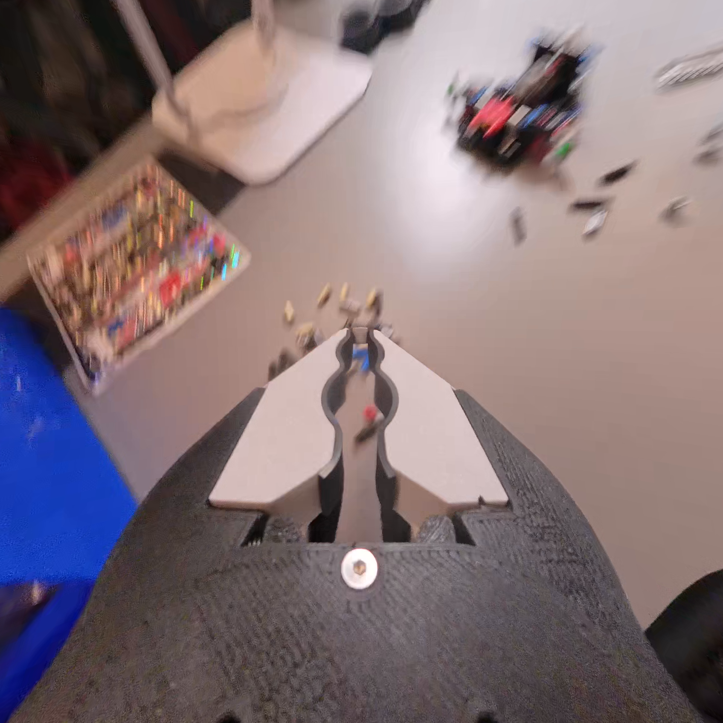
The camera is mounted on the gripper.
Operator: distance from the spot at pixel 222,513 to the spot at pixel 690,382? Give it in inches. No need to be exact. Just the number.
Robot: 10
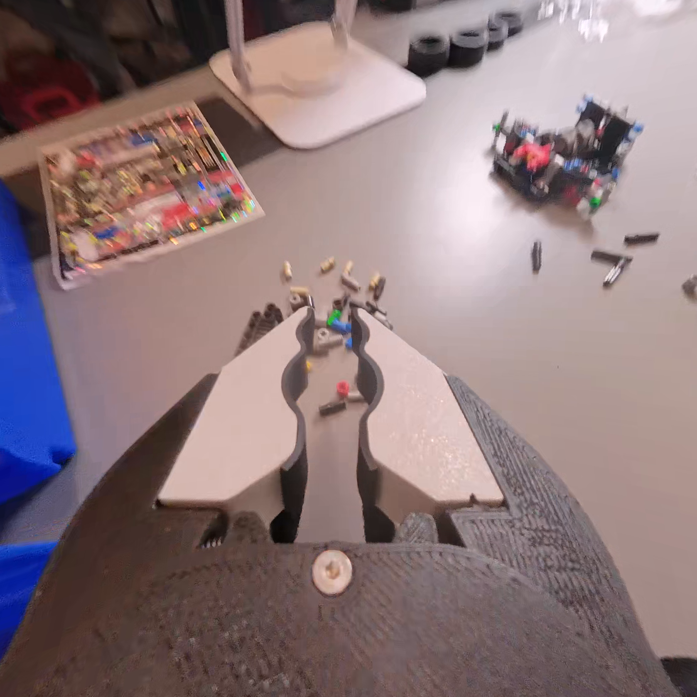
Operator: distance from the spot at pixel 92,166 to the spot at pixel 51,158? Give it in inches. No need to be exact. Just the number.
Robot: 2
